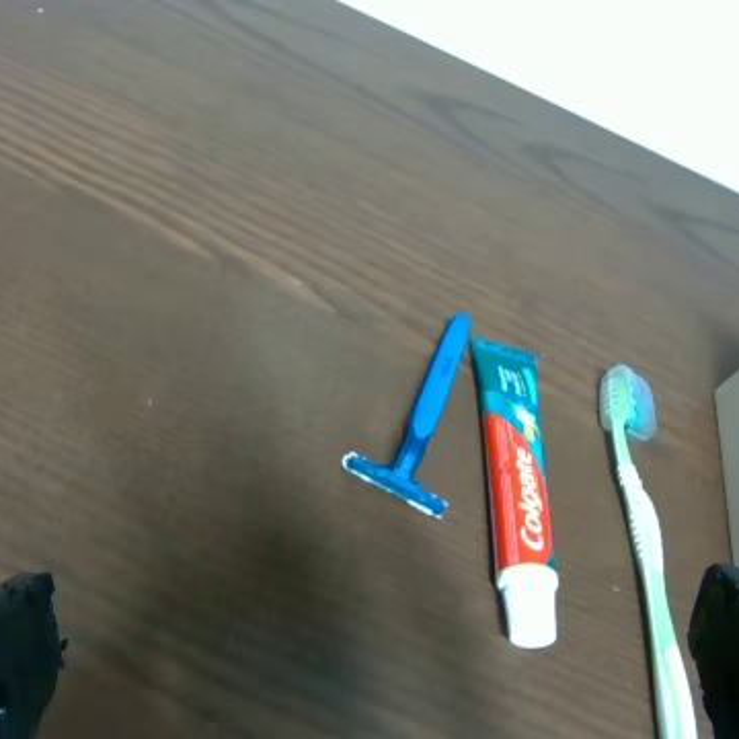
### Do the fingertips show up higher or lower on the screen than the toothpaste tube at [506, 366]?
Lower.

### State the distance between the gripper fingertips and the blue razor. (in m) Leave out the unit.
0.167

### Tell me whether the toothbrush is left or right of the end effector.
right

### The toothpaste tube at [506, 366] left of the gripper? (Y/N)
N.

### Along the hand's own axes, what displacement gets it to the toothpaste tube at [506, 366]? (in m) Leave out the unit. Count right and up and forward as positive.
0.068, -0.065, 0.214

